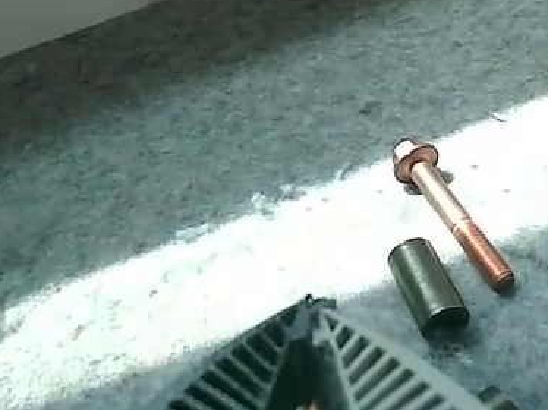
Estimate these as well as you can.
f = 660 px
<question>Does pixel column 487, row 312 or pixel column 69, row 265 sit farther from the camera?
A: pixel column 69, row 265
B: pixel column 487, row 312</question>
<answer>A</answer>
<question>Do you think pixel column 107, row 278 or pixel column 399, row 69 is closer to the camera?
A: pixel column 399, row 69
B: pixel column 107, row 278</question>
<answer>B</answer>
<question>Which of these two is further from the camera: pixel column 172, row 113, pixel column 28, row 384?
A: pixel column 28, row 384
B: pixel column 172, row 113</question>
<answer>B</answer>
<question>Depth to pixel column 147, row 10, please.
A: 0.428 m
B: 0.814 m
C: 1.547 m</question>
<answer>A</answer>
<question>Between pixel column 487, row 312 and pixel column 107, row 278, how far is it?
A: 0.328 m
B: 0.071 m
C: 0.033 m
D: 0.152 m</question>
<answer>D</answer>
